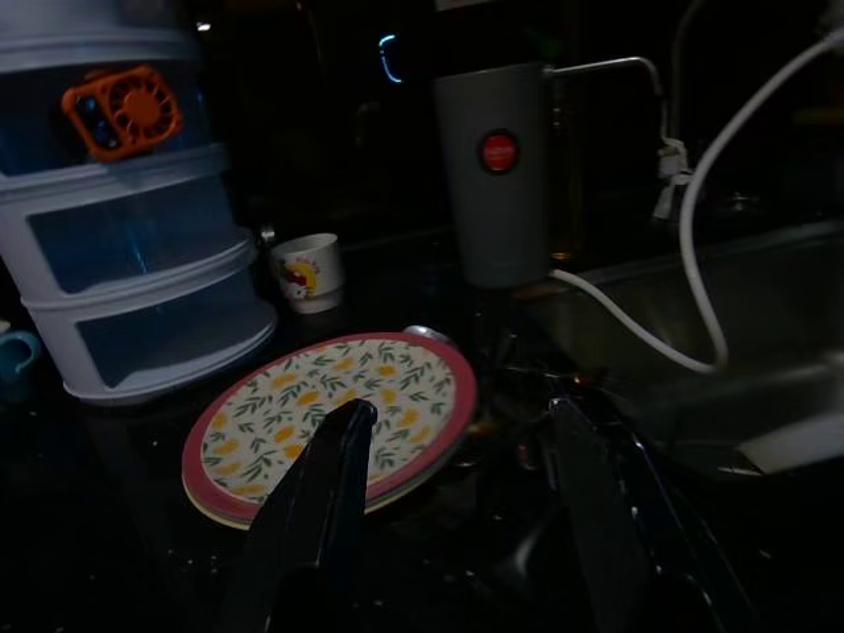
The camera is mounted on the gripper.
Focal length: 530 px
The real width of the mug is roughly 7.8 centimetres.
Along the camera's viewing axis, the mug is 63.2 centimetres out.
